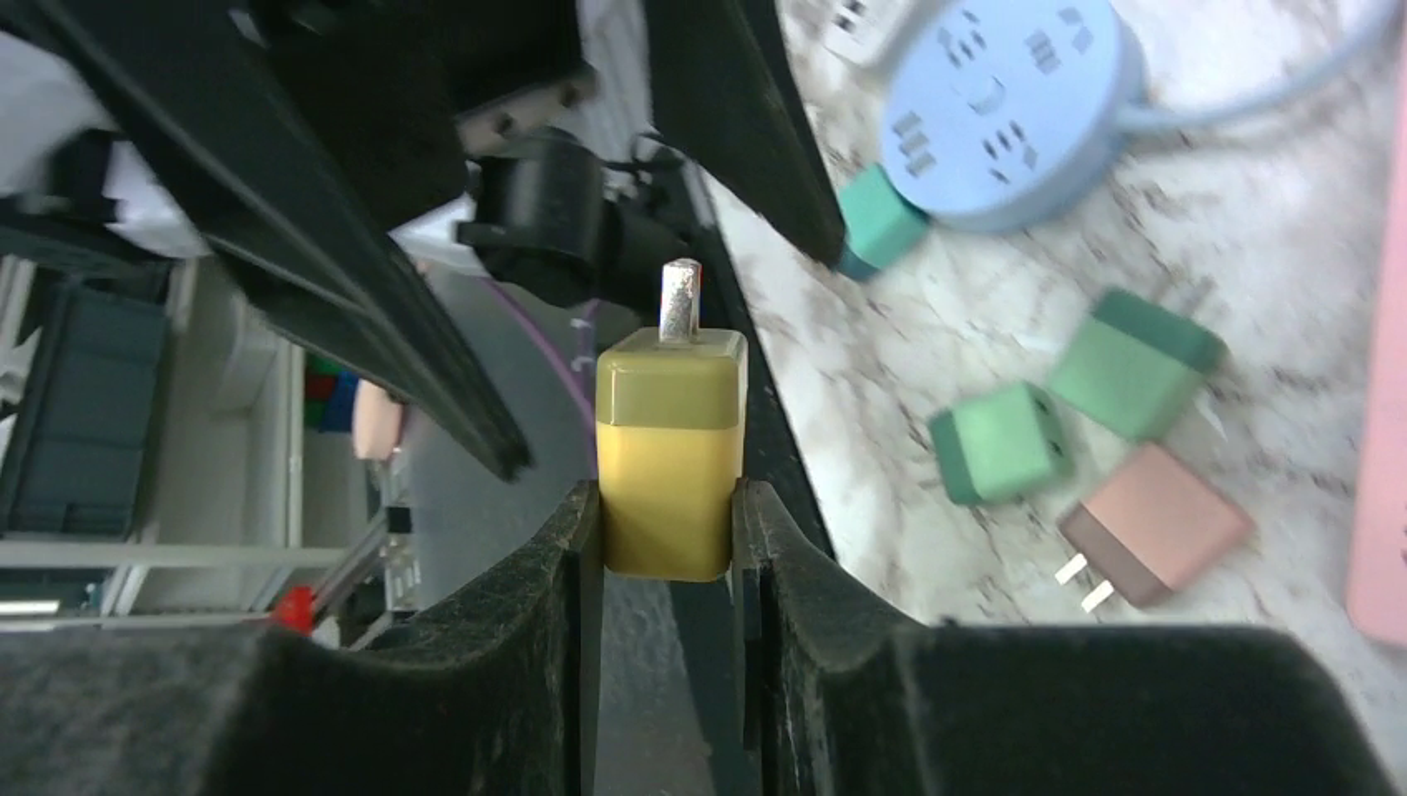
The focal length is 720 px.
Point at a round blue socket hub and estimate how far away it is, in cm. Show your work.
Pixel: (1017, 78)
Edge pixels: (885, 116), (1117, 116)
Size in pixels = 1117 − 885 = 232 px
True size ≈ 10.5 cm
Depth = focal length × true size / size in pixels = 720 × 10.5 / 232 = 32.6 cm
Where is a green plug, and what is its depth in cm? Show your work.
Pixel: (1140, 360)
Edge pixels: (1102, 425), (1169, 312)
Size in pixels = √((1169 − 1102)² + (425 − 312)²) = 131 px
True size ≈ 4.5 cm
Depth = focal length × true size / size in pixels = 720 × 4.5 / 131 = 24.7 cm
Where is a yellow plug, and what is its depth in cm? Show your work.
Pixel: (671, 373)
Edge pixels: (663, 578), (677, 260)
Size in pixels = √((677 − 663)² + (578 − 260)²) = 318 px
True size ≈ 6.1 cm
Depth = focal length × true size / size in pixels = 720 × 6.1 / 318 = 13.8 cm
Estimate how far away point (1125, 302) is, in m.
0.26
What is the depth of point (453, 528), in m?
0.70
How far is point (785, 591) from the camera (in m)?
0.09
